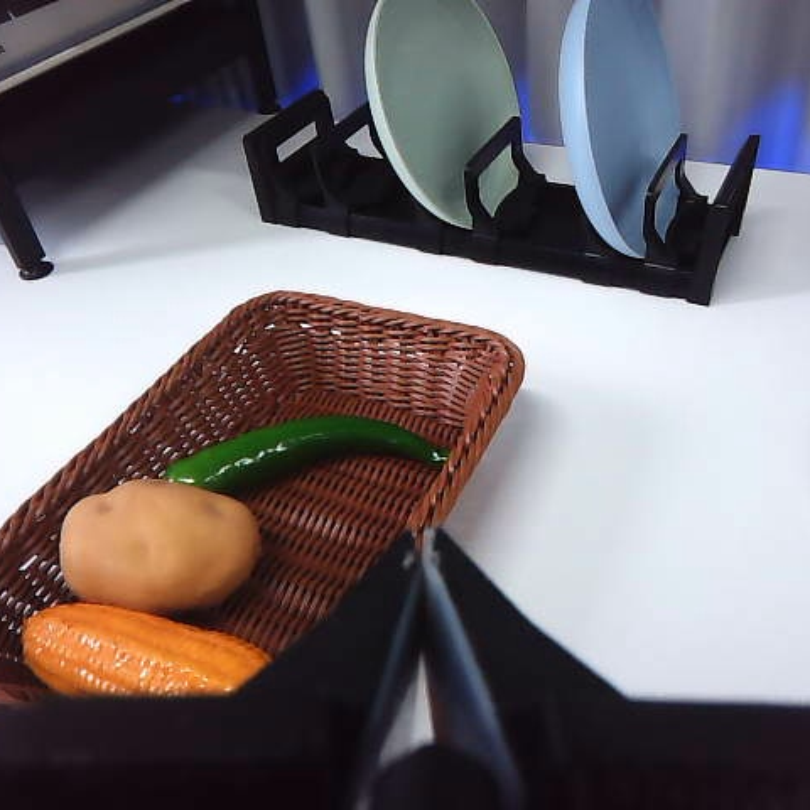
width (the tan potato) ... 60 millimetres
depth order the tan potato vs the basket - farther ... the basket
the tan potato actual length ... 88 millimetres
